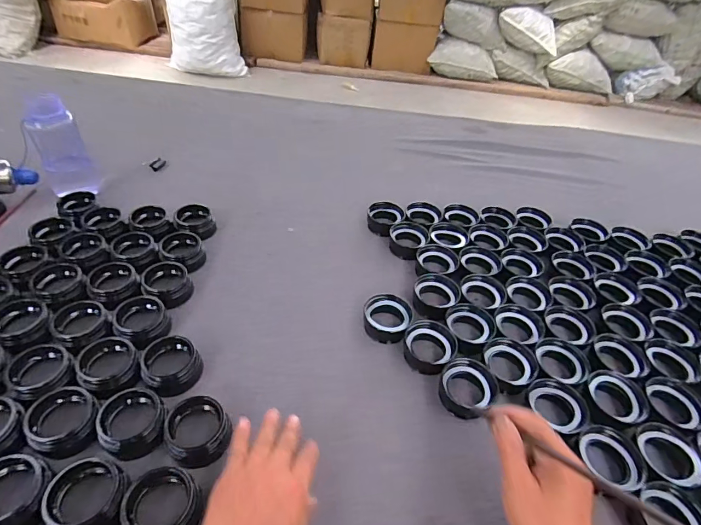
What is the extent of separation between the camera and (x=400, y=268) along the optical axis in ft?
2.23

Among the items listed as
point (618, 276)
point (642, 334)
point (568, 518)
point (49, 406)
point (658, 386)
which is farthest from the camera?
point (618, 276)

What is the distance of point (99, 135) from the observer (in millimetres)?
892

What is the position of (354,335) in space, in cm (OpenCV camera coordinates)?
(0.6, 10.1, 55.6)

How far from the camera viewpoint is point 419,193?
0.89 metres

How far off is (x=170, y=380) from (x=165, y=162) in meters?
0.53

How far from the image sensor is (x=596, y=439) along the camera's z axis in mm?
463

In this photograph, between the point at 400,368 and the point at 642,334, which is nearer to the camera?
the point at 400,368

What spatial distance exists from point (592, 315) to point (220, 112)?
90.8 cm

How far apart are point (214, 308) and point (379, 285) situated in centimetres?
25.1

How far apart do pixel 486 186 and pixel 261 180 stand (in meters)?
0.52

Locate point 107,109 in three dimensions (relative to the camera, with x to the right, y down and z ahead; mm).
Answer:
(-589, -373, 979)

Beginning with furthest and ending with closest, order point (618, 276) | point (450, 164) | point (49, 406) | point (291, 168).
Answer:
point (450, 164) → point (291, 168) → point (618, 276) → point (49, 406)

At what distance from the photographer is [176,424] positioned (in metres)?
0.43

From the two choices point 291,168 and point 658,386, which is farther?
point 291,168

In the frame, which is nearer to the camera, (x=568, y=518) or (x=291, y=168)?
(x=568, y=518)

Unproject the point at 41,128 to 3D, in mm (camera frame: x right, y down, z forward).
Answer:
(-499, -217, 653)

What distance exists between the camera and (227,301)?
58.3 cm

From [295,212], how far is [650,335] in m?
0.61

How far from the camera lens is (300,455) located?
38.2 cm

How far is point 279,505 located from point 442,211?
1.899 feet

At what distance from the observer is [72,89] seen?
1.05 meters

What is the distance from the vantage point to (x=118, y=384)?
1.560 feet
